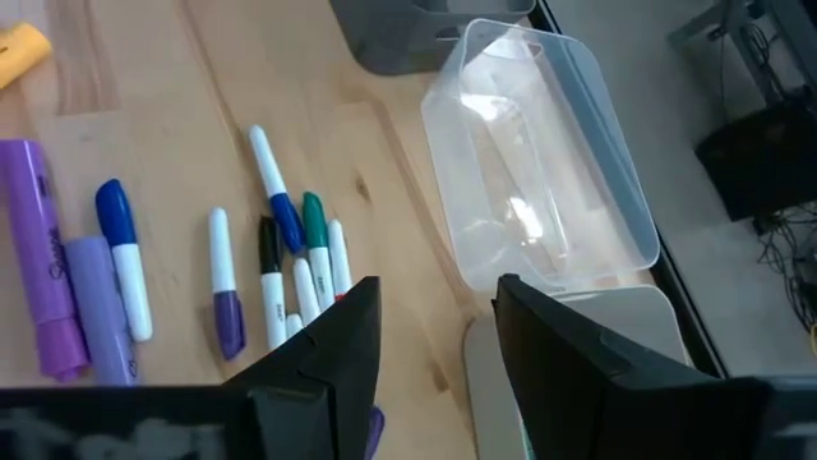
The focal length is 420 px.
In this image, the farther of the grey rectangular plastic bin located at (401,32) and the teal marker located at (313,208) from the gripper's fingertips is the grey rectangular plastic bin.
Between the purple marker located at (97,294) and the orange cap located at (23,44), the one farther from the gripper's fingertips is the orange cap.
